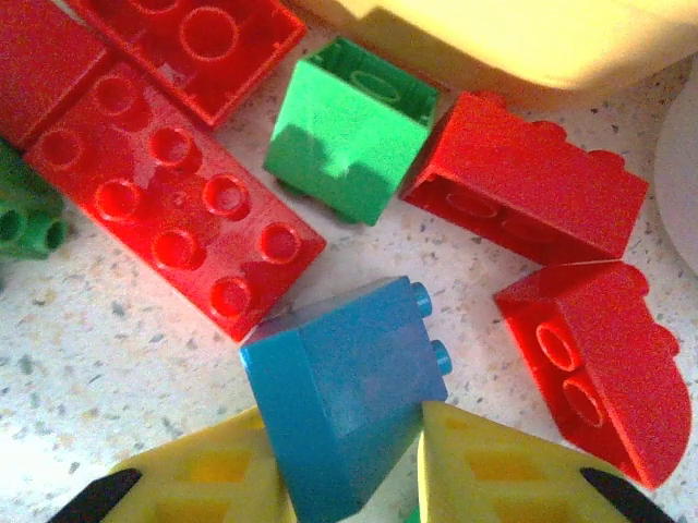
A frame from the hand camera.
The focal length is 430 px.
Question: How wide is the green cube near [354, 122] from the gripper's point of view?
Answer: 3.1 centimetres

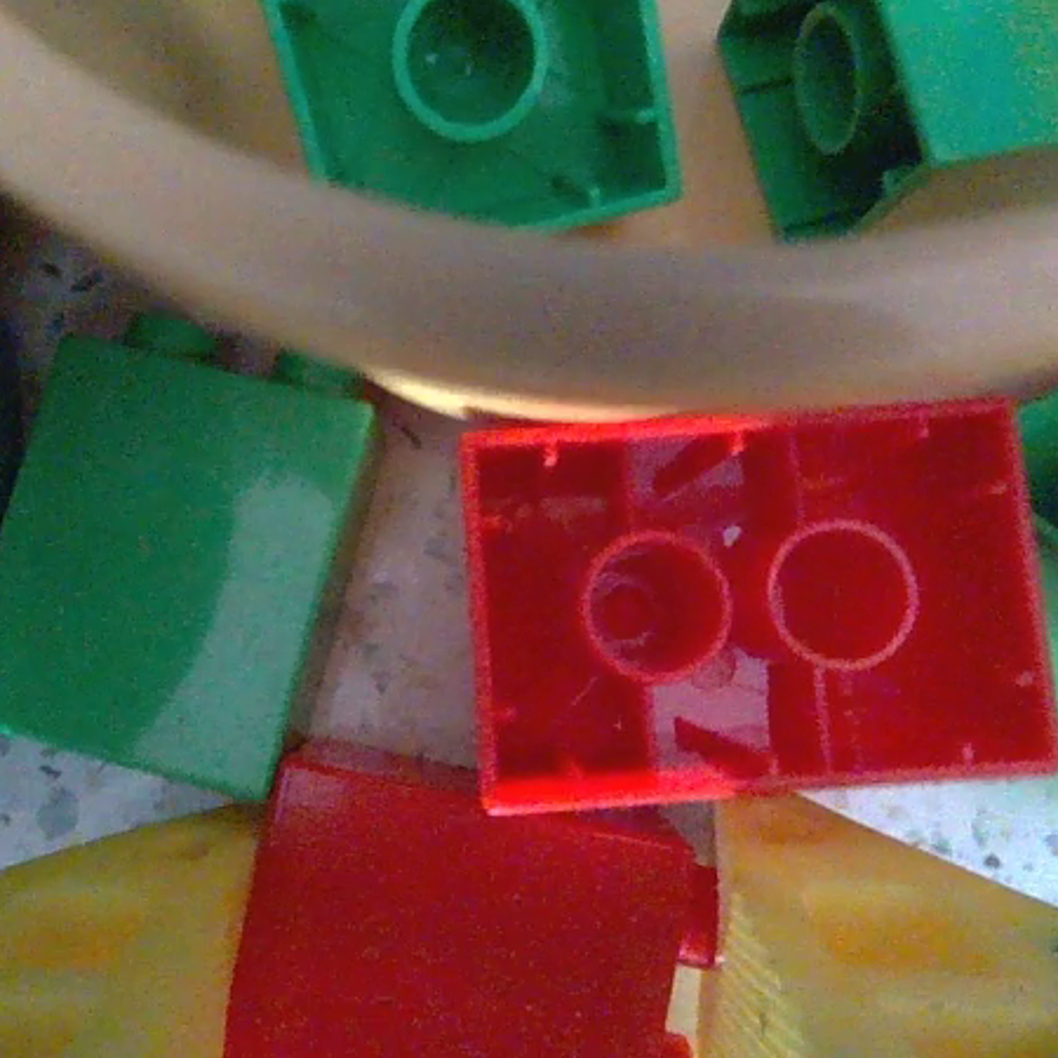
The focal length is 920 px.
Question: How wide is the green lego near [168, 565] from the gripper's point of view?
Answer: 3.1 centimetres

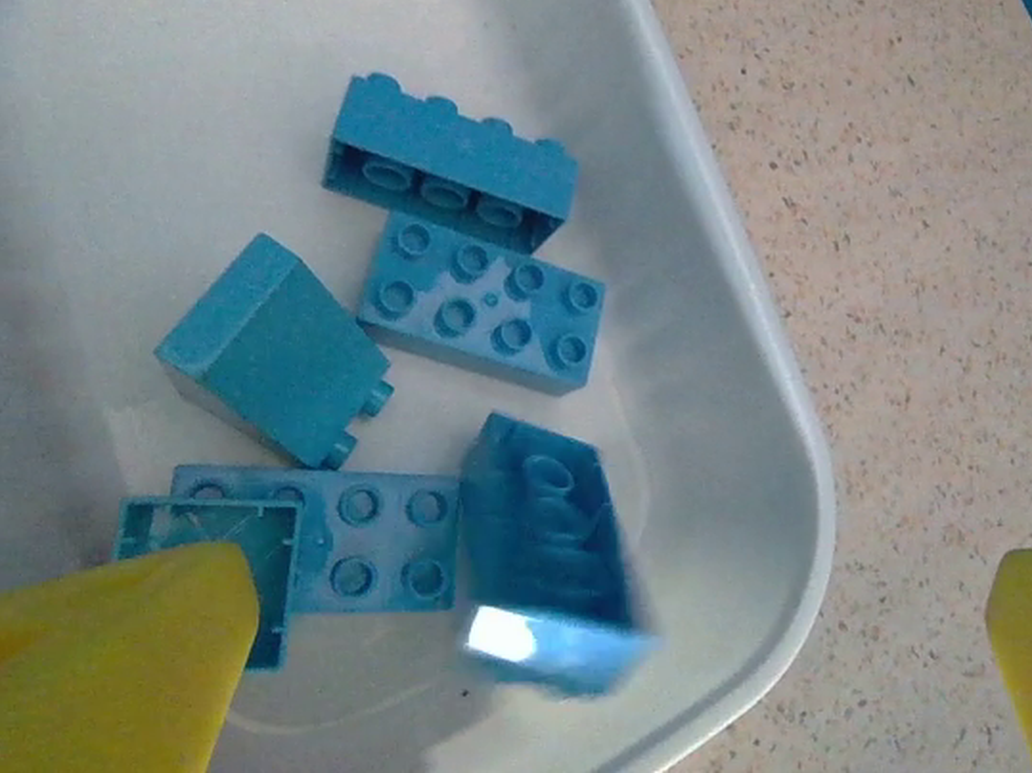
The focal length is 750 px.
Question: How wide is the long blue brick near [475, 305] from the gripper's point of view?
Answer: 3.3 centimetres

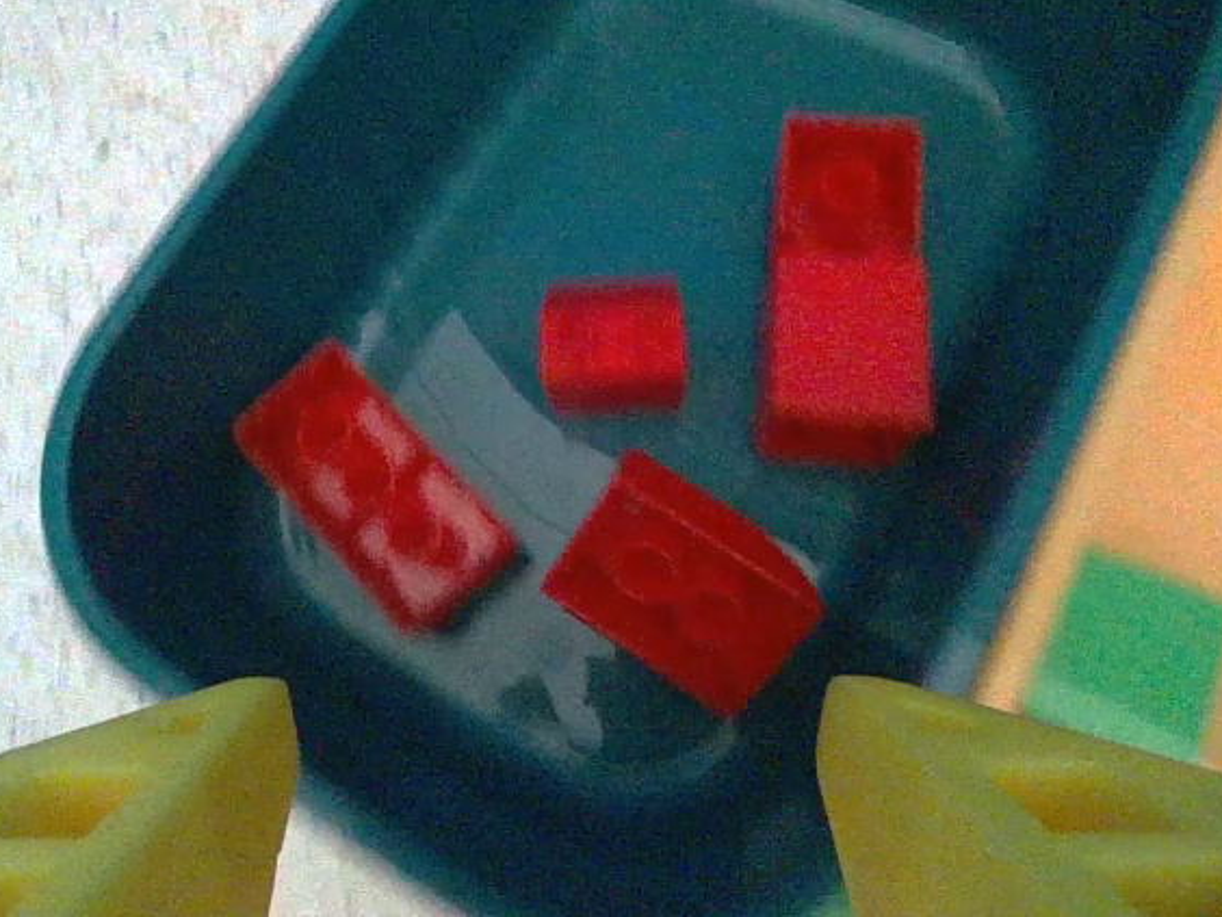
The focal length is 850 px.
Question: How wide is the red lego brick near [666, 569] from the gripper's point of view?
Answer: 4.6 centimetres

